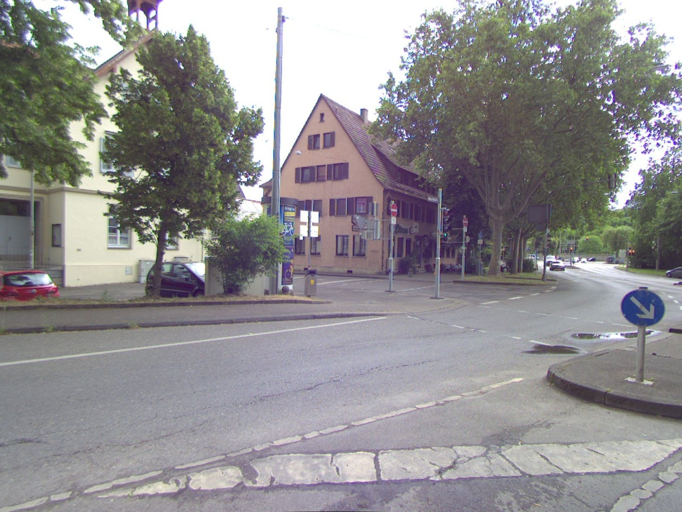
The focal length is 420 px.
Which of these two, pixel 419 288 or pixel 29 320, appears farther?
pixel 419 288

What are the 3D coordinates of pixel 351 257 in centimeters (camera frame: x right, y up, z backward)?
(89, -16, -3385)

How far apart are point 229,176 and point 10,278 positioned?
7.27m

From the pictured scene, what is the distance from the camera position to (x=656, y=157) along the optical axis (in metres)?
76.5

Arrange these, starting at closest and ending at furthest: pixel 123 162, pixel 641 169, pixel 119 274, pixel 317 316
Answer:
1. pixel 317 316
2. pixel 123 162
3. pixel 119 274
4. pixel 641 169

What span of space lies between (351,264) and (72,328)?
26848mm

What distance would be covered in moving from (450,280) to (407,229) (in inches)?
471

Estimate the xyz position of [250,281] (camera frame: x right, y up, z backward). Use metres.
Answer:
(-3.07, -0.82, -14.18)

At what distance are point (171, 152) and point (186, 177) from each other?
1410 millimetres

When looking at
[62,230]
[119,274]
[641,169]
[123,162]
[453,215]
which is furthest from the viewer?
[641,169]

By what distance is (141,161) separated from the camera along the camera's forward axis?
10020mm

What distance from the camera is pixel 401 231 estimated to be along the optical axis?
3571 centimetres

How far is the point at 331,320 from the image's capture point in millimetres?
9470

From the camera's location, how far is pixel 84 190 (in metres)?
20.8

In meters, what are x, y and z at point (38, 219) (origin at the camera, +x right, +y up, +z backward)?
(-15.48, 1.80, -21.33)

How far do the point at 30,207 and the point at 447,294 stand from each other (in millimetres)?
21571

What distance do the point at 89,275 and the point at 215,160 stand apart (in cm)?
1350

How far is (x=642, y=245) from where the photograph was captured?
8040 cm

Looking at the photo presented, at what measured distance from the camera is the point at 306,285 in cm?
1408

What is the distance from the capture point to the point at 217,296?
36.5 feet

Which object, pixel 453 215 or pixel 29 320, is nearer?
pixel 29 320

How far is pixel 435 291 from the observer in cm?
1883

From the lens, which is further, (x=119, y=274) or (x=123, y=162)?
(x=119, y=274)
